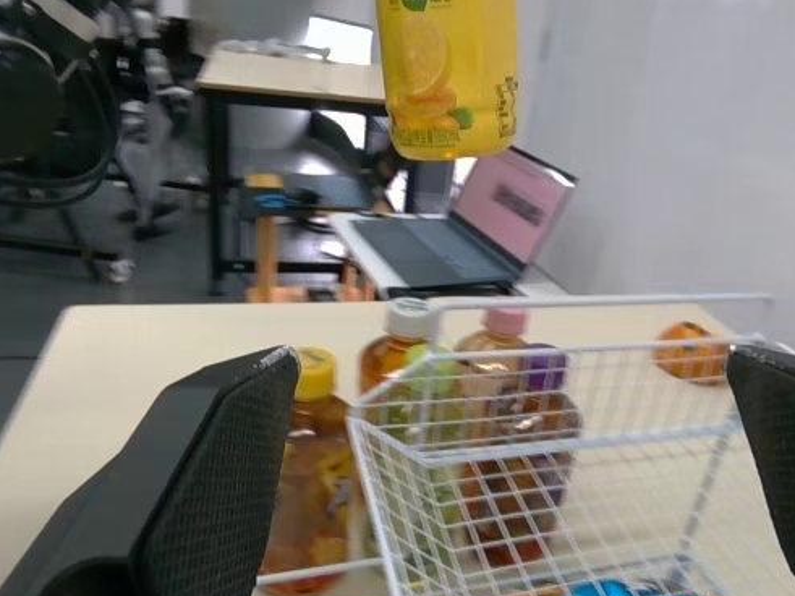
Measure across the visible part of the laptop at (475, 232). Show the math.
True size ≈ 35.8 cm
Endpoints: (398, 272), (575, 182)
Apparent size = √((575 - 398)² + (272 - 182)²) = 199 px
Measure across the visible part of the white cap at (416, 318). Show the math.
True size ≈ 2.9 cm
Endpoints: (387, 318), (433, 318)
Apparent size = 433 - 387 = 46 px
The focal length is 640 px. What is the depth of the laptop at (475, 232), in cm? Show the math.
Distance = focal length · true size / apparent size = 640 · 35.8 / 199 = 115.1 cm
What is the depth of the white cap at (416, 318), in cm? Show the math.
Distance = focal length · true size / apparent size = 640 · 2.9 / 46 = 40.3 cm
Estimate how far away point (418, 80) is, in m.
0.249
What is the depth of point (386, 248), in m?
1.206
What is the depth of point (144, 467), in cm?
6.3
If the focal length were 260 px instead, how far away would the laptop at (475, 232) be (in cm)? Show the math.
Distance = focal length · true size / apparent size = 260 · 35.8 / 199 = 46.8 cm
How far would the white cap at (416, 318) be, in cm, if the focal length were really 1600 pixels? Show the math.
Distance = focal length · true size / apparent size = 1600 · 2.9 / 46 = 100.9 cm
